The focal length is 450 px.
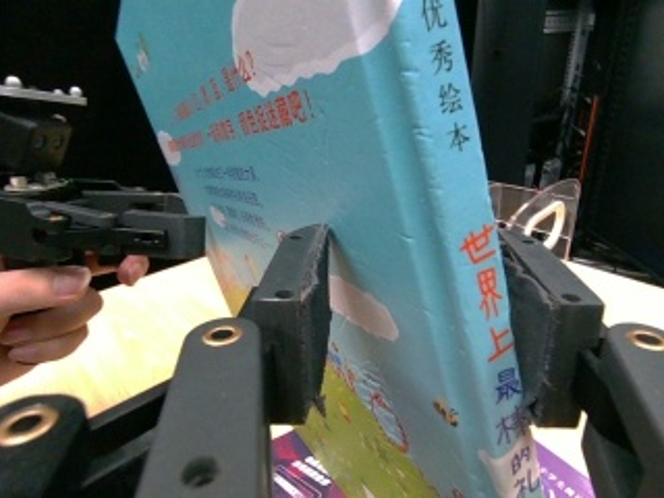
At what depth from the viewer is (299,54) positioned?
3.46 inches

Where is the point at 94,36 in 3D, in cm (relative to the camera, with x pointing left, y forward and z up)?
(49.4, 98.1, 44.6)

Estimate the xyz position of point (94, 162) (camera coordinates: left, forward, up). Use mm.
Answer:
(530, 1053, 193)

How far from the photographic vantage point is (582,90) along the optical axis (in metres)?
1.79

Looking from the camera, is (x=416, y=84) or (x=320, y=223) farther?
(x=320, y=223)

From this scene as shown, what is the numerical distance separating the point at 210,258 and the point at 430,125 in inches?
9.54

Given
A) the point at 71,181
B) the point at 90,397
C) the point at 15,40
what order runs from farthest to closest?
the point at 15,40 > the point at 90,397 > the point at 71,181

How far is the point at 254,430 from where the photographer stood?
0.05 m

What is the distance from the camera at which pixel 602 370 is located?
68 mm

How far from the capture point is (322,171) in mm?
98

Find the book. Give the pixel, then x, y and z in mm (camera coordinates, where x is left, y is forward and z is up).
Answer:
(347, 135), at (-3, 83, 21)

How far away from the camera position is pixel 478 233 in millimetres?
78

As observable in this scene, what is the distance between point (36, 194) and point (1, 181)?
0.058 ft

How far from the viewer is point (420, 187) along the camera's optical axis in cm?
7.5

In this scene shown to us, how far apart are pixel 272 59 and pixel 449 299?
6.3 cm

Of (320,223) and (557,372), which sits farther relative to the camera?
(320,223)

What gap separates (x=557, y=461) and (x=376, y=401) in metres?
0.16

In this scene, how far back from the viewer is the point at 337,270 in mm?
116
